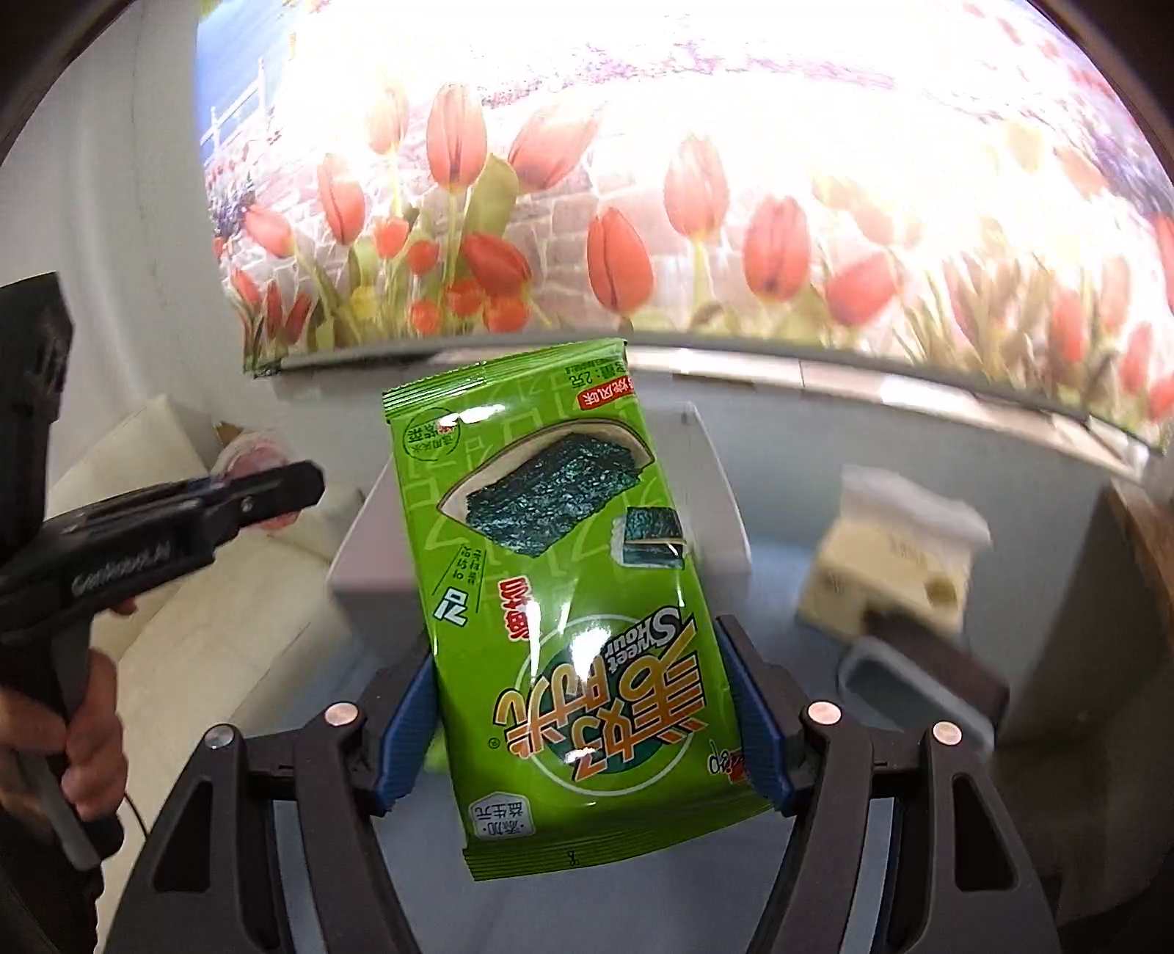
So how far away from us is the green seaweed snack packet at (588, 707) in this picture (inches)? 3.7
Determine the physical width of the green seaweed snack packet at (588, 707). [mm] 65
